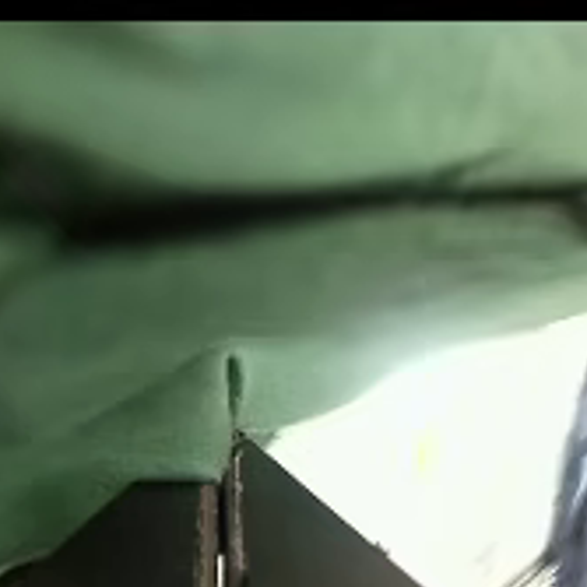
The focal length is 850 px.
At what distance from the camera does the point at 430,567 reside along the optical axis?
571 mm

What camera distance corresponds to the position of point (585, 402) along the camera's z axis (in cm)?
74.2

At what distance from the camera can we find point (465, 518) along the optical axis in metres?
0.597

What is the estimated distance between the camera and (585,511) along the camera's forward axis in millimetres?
810

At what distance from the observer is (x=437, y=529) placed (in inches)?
22.14

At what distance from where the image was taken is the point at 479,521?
621mm

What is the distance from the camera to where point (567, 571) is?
2.686ft
